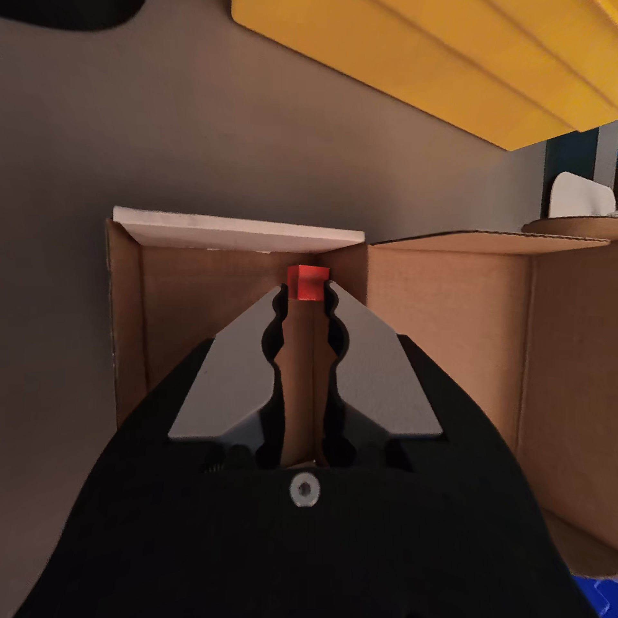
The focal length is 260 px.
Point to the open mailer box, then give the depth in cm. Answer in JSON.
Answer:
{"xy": [207, 287], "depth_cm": 15.1}

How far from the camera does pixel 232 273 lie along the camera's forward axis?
15.6 cm

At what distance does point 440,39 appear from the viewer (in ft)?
0.461

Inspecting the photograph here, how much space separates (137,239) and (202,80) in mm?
99

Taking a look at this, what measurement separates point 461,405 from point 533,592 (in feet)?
0.120

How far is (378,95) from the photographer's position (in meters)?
0.188

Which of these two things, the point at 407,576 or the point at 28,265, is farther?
the point at 28,265

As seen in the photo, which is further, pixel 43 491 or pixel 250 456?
pixel 43 491

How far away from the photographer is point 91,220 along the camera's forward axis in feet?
0.416

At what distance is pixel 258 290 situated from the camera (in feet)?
0.537

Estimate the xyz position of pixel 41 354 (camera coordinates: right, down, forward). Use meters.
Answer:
(-0.127, 0.022, 0.123)

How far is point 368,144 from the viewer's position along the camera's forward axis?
0.618ft

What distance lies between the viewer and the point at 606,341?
0.409 ft

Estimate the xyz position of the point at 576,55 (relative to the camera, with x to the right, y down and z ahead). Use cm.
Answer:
(14.6, -13.8, 14.1)

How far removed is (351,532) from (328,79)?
229 mm

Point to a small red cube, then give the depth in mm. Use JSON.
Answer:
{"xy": [307, 281], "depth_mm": 153}

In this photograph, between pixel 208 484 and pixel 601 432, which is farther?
pixel 601 432

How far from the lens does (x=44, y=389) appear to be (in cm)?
12.4

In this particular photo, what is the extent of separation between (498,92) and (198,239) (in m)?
0.220
